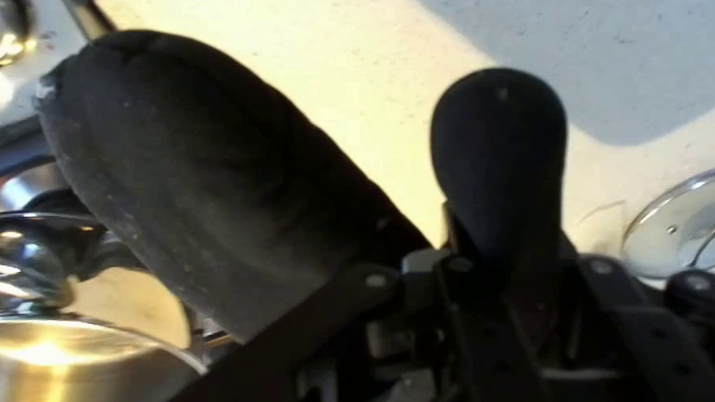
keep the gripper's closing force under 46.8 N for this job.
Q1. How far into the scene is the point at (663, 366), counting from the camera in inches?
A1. around 3.4 in

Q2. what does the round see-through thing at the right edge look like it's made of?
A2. clear glass with a metal rim

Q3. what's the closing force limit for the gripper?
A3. 46.8 N

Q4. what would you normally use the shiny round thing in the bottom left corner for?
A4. cooking food

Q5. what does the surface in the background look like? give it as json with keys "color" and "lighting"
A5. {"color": "off-white", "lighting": "partly bright, partly in shadow"}

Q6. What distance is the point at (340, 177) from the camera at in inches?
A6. around 7.4 in

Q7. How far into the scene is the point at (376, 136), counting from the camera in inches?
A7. around 17.3 in

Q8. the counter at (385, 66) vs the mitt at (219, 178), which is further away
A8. the counter

